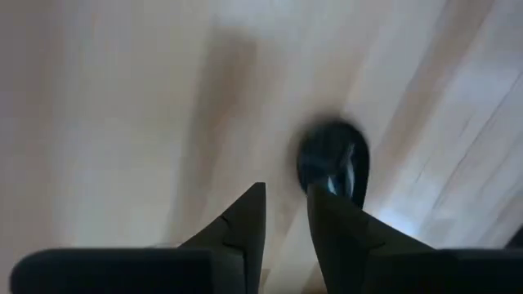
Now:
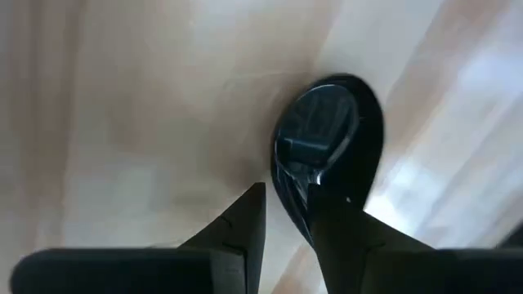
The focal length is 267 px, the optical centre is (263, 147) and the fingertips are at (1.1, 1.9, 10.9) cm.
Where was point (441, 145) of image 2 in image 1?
[437, 147]
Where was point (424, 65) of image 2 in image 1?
[417, 89]
